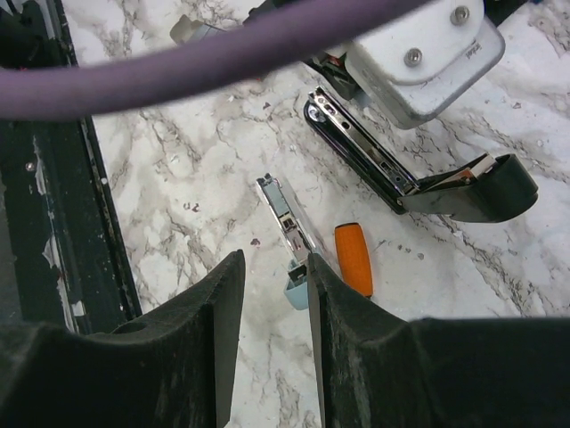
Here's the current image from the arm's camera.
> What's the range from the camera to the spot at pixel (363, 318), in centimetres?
The depth is 8 cm.
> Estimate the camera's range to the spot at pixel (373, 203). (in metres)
Estimated at 0.33 m.
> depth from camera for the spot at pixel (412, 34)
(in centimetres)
Close to 11 cm.
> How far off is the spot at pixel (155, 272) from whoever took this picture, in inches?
Depth: 15 in.
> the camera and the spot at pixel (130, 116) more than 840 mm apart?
no
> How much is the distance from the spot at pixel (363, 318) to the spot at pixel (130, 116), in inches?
Roughly 17 in.
